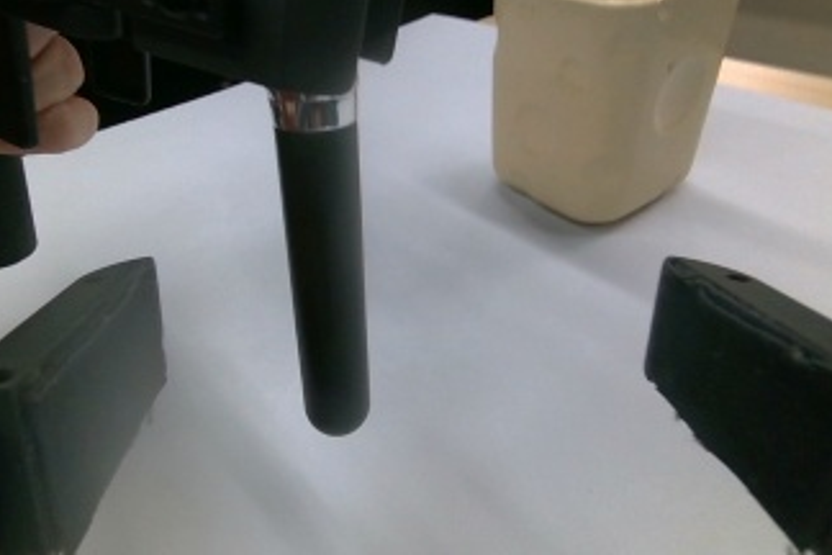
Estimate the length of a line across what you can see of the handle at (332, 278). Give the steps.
True span ≈ 1.5 cm
Opposite edges: (292, 283), (364, 275)
Span in the image = √((364 − 292)² + (283 − 275)²) = 72 px
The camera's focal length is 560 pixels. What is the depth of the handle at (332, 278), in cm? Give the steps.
Distance = focal length × true span ÷ span in the image = 560 × 1.5 ÷ 72 = 11.7 cm
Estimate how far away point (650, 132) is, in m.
0.24
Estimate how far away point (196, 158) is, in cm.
39.4
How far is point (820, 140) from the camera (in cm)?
30.9
